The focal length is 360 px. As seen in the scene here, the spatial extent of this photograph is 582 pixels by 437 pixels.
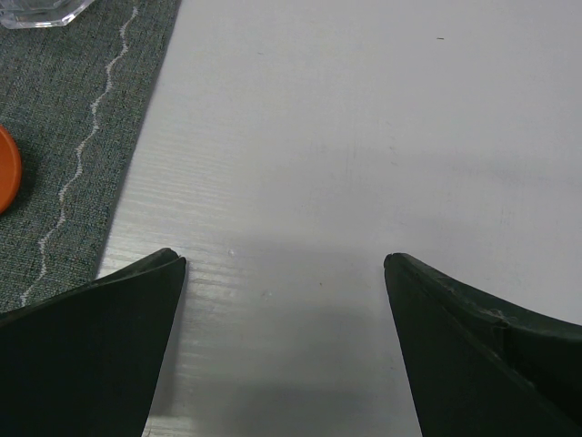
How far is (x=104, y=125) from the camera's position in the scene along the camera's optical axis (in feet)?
0.54

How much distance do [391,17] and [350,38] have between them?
0.104ft

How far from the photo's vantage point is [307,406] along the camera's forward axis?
5.66 inches

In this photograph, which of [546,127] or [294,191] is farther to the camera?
[546,127]

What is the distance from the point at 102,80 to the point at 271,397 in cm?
16.4

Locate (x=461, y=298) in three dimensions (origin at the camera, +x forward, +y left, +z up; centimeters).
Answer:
(9.4, -4.6, -2.2)

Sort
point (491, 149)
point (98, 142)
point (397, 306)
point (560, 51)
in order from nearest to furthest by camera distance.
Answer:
point (397, 306), point (98, 142), point (491, 149), point (560, 51)

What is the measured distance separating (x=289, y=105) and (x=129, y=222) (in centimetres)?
9.5

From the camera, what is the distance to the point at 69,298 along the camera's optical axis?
89mm

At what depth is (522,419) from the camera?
6.7 cm

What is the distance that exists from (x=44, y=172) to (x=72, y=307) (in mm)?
100

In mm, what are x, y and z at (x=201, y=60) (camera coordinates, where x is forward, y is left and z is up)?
(183, 45, 80)

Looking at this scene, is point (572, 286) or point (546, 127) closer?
point (572, 286)

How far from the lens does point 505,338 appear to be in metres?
0.07

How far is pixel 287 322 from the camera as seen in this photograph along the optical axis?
0.498 feet

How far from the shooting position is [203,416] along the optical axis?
13.8cm

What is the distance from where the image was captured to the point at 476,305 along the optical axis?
8.9 cm
